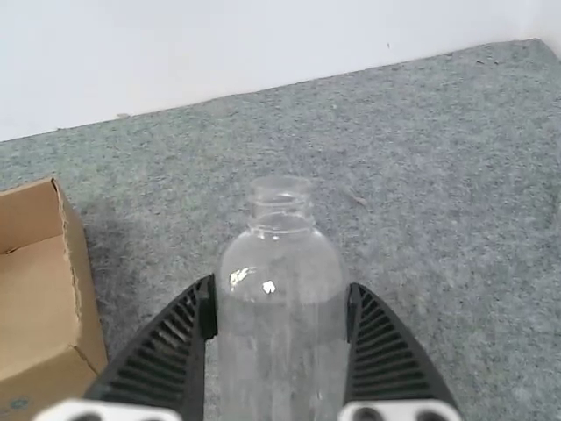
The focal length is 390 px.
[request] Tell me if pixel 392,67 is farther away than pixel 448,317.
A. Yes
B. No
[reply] A
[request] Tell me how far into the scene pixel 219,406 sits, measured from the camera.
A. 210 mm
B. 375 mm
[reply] A
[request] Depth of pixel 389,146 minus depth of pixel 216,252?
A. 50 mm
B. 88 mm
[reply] B
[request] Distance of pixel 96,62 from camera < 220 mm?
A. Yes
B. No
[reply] B
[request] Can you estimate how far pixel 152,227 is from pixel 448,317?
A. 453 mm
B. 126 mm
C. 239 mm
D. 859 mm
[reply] C
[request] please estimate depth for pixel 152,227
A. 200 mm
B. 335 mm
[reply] B
